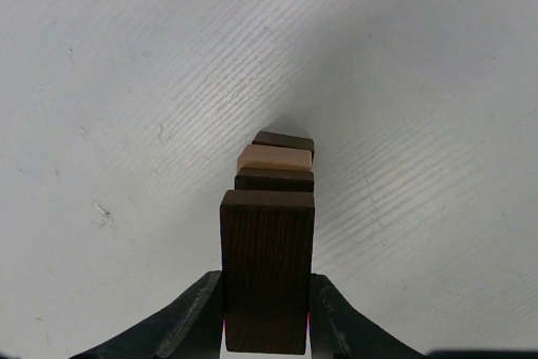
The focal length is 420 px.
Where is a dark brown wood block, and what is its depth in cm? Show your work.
Location: (267, 225)
Edge pixels: (223, 270), (309, 273)
Size in the image = √((309 − 223)² + (273 − 270)²) = 86 px
Physical size ≈ 2.9 cm
Depth = focal length × physical size ÷ size in the image = 420 × 2.9 ÷ 86 = 14.2 cm
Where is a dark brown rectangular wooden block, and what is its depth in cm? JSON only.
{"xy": [264, 138], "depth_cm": 20.7}
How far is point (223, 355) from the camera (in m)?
0.278
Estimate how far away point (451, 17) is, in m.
0.194
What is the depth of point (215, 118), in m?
0.218
